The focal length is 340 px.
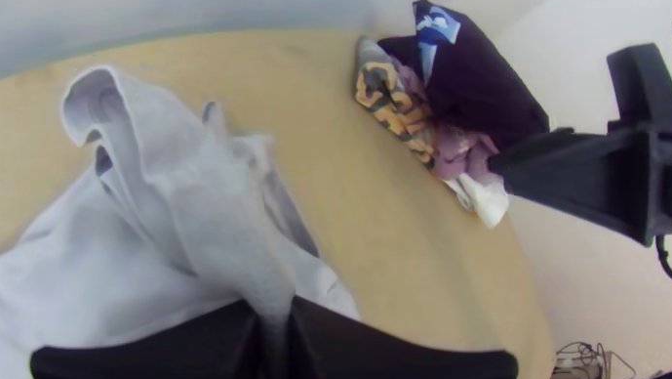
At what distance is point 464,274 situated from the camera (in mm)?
435

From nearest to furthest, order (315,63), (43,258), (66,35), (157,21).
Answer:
(43,258) < (66,35) < (157,21) < (315,63)

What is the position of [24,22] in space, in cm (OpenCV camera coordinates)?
(-27.7, -17.0, 18.3)

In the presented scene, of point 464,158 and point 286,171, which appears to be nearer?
point 286,171

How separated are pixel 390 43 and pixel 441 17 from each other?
0.325ft

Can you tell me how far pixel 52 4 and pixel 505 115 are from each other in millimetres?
496

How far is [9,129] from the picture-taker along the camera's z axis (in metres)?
0.177

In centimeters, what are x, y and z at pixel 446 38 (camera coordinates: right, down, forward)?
(14.1, -18.3, 36.9)

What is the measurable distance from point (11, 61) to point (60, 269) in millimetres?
236

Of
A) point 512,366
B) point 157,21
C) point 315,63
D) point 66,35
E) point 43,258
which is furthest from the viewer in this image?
point 315,63

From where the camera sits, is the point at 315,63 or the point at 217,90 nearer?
the point at 217,90

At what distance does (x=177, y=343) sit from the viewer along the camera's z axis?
0.175 ft

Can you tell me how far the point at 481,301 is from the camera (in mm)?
440

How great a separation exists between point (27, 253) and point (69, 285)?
0.140 feet

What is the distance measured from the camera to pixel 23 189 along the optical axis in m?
0.173

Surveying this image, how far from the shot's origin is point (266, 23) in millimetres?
461

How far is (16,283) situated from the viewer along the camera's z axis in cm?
14.5

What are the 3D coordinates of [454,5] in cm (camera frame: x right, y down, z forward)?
(35.2, -51.1, 80.4)

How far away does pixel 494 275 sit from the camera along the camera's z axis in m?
0.485

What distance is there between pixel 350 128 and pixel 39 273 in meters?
0.357

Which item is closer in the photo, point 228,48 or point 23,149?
point 23,149

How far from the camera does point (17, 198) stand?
0.550 feet
